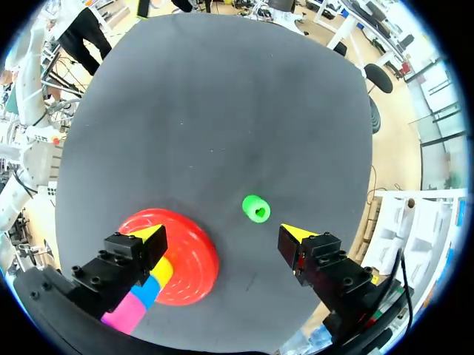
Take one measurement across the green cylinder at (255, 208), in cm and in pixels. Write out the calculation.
True span ≈ 2.4 cm
Edges: (248, 216), (264, 200)
Apparent span = √((264 − 248)² + (216 − 200)²) = 23 px
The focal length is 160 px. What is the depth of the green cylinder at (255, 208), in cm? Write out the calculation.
Distance from the camera = focal length × true span ÷ apparent span = 160 × 2.4 ÷ 23 = 16.7 cm
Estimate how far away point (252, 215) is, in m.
0.16
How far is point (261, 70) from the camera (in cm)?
22.5
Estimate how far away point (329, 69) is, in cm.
22.6
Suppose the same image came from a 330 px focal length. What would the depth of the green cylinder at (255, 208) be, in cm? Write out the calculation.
Distance from the camera = focal length × true span ÷ apparent span = 330 × 2.4 ÷ 23 = 34.4 cm
